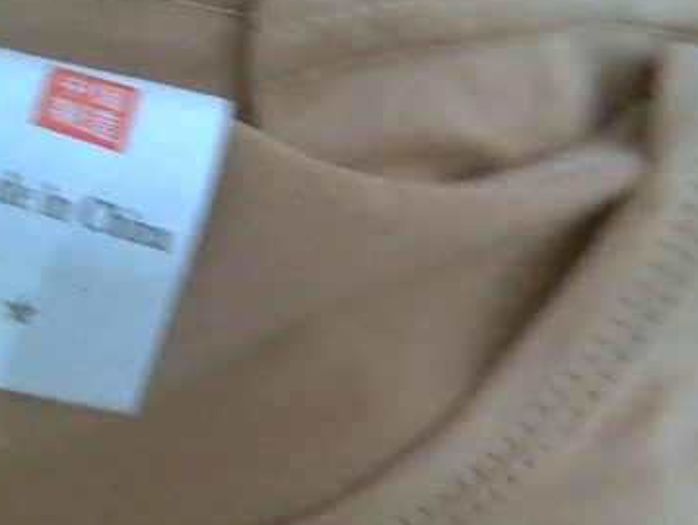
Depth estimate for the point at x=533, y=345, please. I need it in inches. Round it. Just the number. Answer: 4
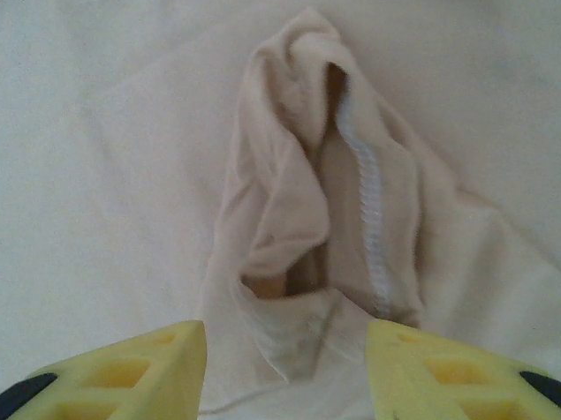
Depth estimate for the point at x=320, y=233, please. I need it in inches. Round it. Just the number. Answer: 4
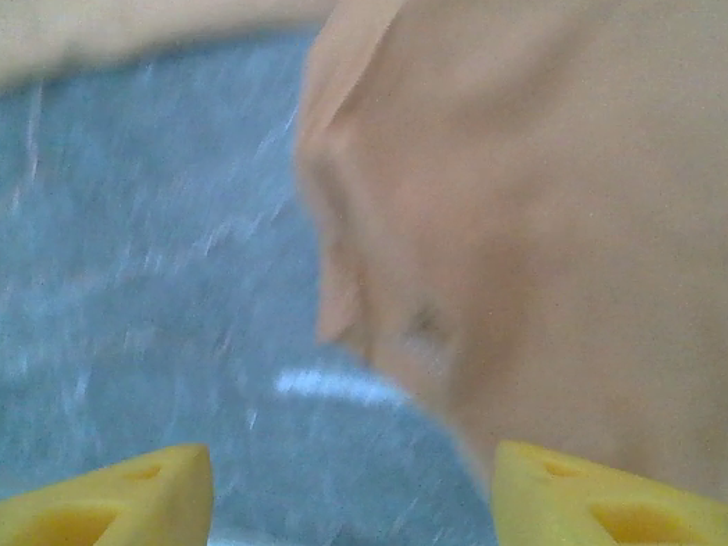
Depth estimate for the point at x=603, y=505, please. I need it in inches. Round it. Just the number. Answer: 3
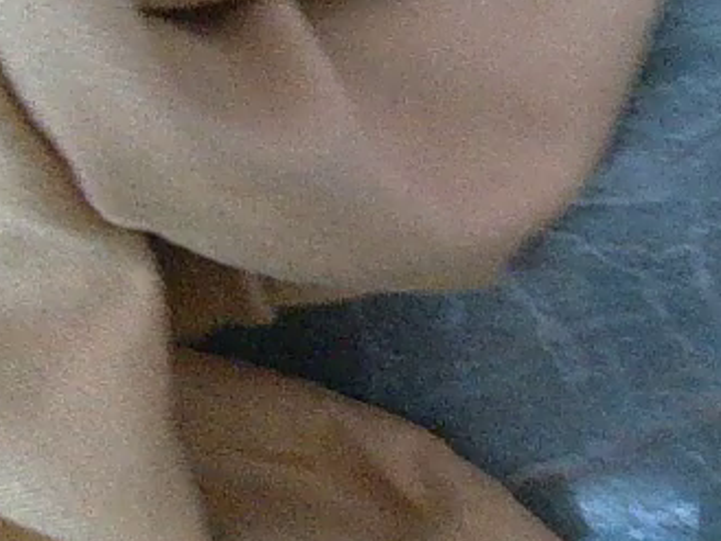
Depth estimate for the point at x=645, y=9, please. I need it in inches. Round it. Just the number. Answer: 3
